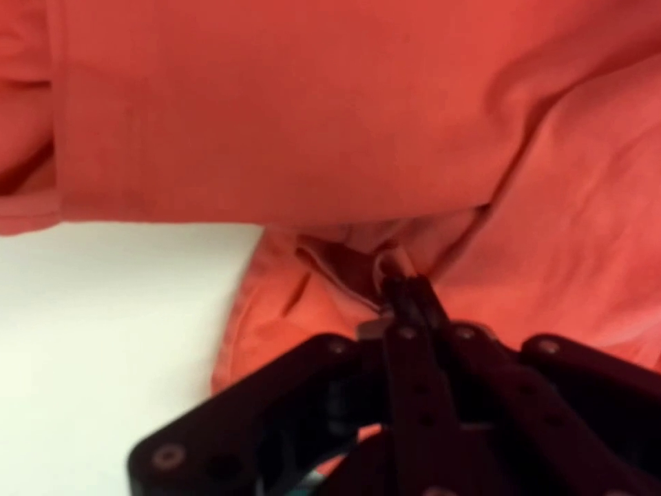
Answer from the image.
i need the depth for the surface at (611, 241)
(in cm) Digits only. 19.7
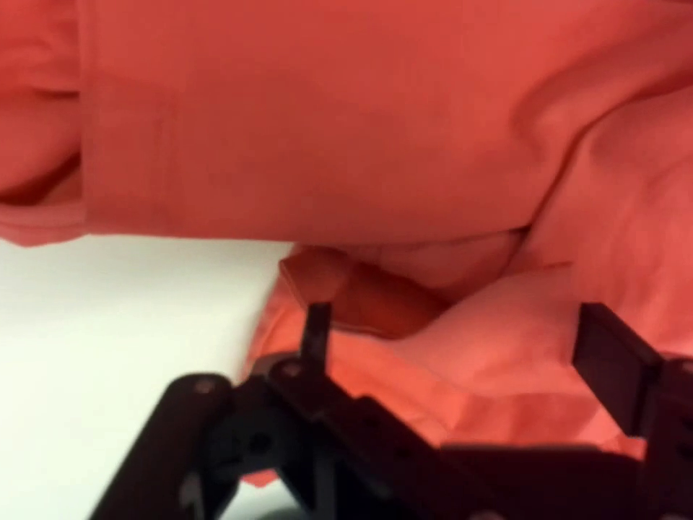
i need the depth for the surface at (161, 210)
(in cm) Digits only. 14.6
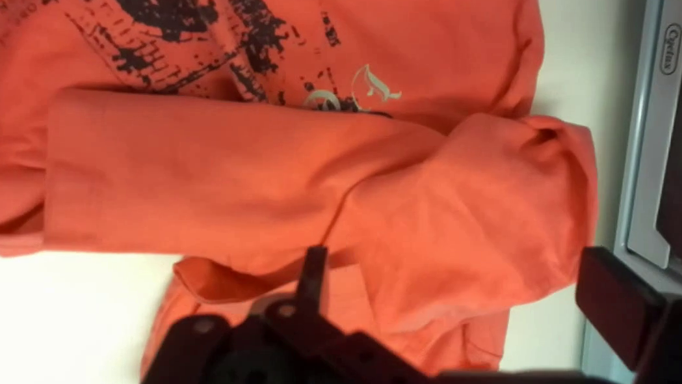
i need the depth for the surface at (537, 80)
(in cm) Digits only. 28.8
